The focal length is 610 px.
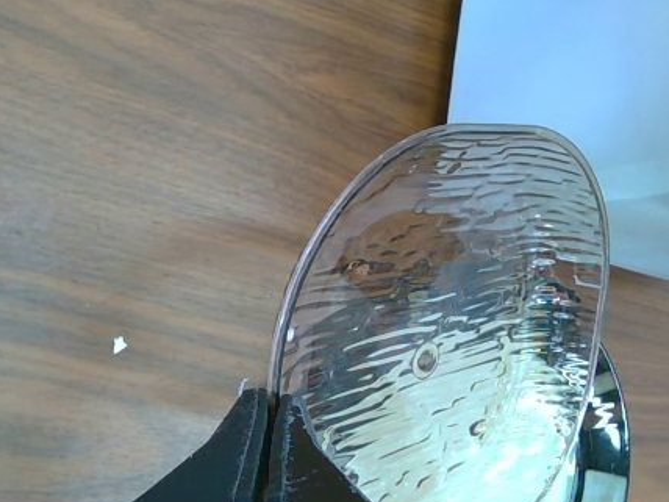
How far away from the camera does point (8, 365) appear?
9.45 inches

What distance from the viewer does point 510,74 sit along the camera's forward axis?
0.280 meters

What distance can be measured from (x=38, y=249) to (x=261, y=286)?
10.1cm

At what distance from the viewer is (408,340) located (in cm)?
16.3

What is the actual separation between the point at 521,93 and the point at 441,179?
0.129m

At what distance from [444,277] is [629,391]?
299 millimetres

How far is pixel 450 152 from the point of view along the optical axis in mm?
162

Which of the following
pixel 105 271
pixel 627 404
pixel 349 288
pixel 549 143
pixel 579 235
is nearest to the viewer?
pixel 349 288

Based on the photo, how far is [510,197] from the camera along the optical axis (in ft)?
0.602

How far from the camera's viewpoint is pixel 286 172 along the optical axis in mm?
305

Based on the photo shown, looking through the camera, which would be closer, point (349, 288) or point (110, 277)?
point (349, 288)

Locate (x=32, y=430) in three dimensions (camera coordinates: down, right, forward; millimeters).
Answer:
(74, -126, 242)

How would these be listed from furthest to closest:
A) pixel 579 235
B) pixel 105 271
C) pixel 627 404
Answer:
1. pixel 627 404
2. pixel 105 271
3. pixel 579 235

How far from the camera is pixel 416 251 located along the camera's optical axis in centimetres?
16.3

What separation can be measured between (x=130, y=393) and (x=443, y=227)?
6.53 inches

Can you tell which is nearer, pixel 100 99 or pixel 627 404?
pixel 100 99

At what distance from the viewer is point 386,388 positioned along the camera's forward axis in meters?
0.160

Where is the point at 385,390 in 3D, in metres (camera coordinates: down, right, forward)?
(0.037, 0.013, 0.160)

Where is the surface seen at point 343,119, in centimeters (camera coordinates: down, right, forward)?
(-6.7, 0.4, 32.3)

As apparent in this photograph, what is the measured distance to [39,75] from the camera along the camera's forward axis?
0.257m

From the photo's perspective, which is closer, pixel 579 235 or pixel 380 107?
pixel 579 235

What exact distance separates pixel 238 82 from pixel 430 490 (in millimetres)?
209

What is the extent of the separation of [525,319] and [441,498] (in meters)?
0.063
